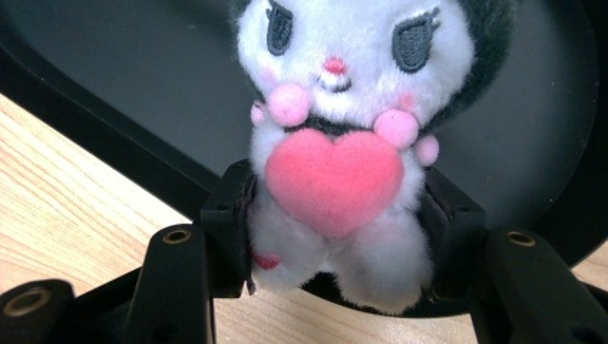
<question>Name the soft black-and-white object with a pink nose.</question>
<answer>A plush toy.</answer>
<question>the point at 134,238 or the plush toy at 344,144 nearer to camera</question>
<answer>the plush toy at 344,144</answer>
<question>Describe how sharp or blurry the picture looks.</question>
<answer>The picture is a little soft, but the main details are still clear.</answer>
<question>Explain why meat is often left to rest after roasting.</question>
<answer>Resting helps the meat keep more of its juices when it is sliced.</answer>
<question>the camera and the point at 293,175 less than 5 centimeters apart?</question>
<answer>no</answer>
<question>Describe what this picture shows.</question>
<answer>A black gripper is around a black-and-white plush toy with a pink heart, above a black tray on a light wooden surface.</answer>
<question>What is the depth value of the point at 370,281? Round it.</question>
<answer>8 centimeters</answer>
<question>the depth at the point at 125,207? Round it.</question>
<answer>14 centimeters</answer>
